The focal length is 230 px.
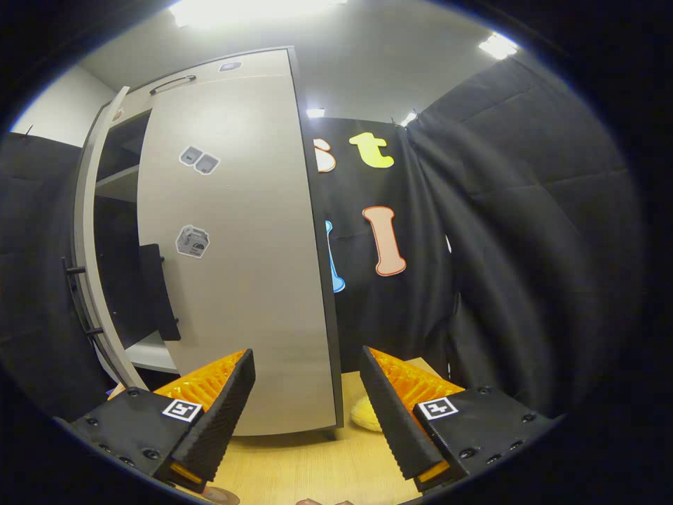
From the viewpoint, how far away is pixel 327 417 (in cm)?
30.5

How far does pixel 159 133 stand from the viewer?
0.210 m

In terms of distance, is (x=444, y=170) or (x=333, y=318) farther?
(x=444, y=170)

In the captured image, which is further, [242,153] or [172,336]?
[242,153]

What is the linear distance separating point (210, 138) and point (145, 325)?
574 mm

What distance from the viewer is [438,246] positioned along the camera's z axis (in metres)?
0.918

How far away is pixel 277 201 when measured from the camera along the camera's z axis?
0.265m

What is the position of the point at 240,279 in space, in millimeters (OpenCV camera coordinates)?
(-121, 39, 259)

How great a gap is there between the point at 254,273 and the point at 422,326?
0.863 m

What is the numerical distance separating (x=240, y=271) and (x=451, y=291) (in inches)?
36.17

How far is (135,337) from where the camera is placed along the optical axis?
1.167ft

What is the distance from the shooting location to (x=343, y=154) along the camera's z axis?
927 mm

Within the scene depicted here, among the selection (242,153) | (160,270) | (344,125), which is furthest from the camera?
(344,125)

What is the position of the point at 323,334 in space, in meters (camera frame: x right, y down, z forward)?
(-0.016, 0.131, 0.294)

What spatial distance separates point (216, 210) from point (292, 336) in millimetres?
217

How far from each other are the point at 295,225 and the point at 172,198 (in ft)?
0.572

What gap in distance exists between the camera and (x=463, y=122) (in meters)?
0.655

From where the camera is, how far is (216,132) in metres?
0.234

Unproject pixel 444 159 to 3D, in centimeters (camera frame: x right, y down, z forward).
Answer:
(50.5, -47.2, 84.0)

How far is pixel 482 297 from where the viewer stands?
70.6 centimetres

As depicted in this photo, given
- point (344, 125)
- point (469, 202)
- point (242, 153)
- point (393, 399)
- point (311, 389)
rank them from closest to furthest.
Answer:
point (393, 399)
point (242, 153)
point (311, 389)
point (469, 202)
point (344, 125)

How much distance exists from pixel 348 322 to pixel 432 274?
0.439 m
